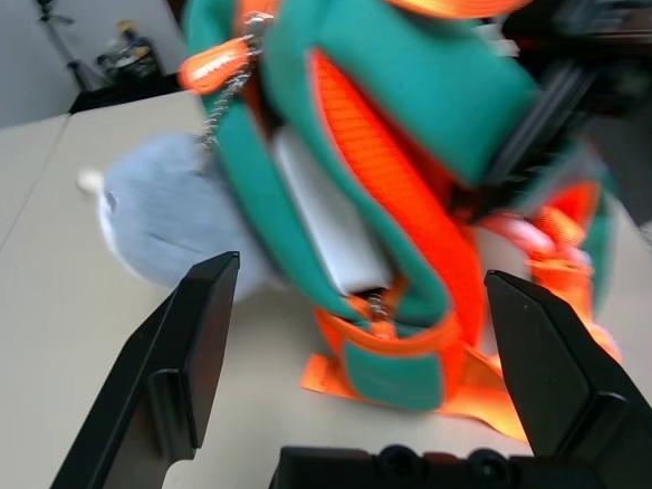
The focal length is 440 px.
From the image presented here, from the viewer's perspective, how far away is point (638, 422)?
0.07m

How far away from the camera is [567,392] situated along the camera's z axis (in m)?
0.08

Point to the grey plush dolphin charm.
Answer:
(164, 212)

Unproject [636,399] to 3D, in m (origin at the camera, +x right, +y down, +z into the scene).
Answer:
(0.052, 0.026, 0.073)

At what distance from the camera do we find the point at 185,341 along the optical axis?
84 millimetres

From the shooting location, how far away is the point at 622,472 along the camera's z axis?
0.07 m

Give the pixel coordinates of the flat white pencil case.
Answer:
[327,219]

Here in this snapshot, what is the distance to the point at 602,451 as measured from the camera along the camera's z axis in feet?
0.26

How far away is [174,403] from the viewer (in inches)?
3.17

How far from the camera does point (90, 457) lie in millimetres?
62

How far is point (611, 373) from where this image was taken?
78mm

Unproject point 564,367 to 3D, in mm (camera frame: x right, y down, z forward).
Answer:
(46, 24, 84)
